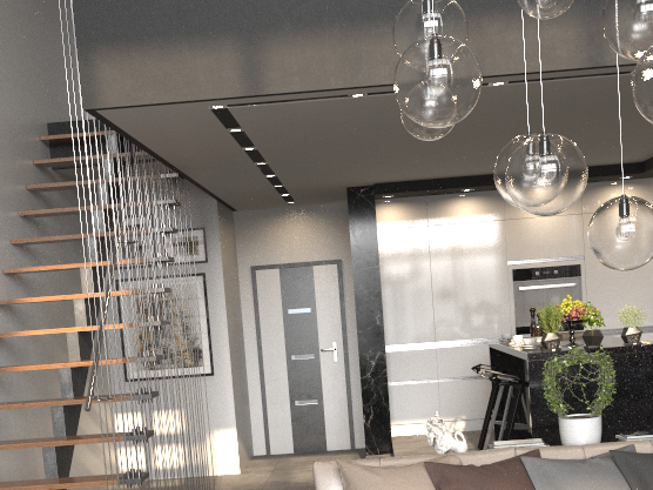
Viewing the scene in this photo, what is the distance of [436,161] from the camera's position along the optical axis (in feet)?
27.7

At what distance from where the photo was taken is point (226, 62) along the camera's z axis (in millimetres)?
5398

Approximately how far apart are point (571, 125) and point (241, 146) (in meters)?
2.21

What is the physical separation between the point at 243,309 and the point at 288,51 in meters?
6.03

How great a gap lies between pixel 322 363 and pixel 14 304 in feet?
14.0

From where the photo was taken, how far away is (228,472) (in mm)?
9864

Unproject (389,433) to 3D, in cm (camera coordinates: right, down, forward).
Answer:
(60, 177, 962)

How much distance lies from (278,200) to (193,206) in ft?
3.00

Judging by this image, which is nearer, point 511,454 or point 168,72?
point 511,454

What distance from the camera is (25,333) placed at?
6808 millimetres

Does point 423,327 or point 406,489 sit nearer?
point 406,489

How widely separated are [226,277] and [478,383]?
2.68 meters

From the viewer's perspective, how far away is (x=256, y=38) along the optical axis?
5.40m

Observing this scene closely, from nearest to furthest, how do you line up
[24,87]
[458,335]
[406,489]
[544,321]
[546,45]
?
[406,489]
[546,45]
[544,321]
[24,87]
[458,335]

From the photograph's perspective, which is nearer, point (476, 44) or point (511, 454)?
point (511, 454)

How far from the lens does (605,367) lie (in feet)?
16.9

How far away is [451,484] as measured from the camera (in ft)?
14.8

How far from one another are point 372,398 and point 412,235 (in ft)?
5.35

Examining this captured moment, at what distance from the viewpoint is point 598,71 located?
5431 mm

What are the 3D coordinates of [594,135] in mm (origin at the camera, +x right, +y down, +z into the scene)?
(1951, -778, 7675)

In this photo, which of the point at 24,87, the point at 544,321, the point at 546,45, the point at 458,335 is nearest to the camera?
the point at 546,45

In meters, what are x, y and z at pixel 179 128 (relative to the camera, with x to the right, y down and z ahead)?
(-0.85, -0.66, 6.14)

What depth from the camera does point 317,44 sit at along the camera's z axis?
17.7 feet
